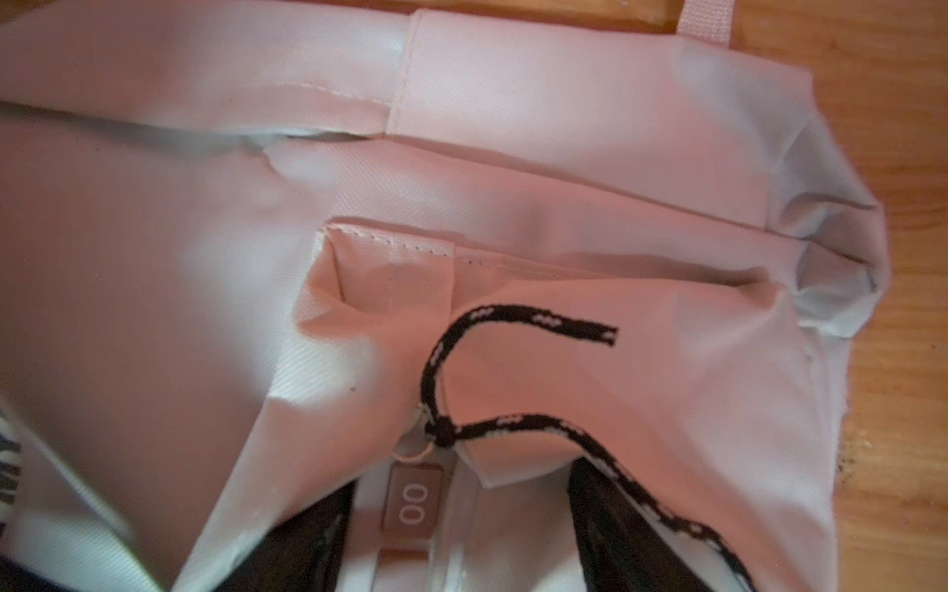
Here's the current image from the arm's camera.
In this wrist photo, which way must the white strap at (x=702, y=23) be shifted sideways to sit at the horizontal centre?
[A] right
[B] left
B
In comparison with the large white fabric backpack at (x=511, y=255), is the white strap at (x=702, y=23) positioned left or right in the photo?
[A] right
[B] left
A
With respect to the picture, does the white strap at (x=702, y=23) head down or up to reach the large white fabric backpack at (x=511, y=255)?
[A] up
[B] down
B
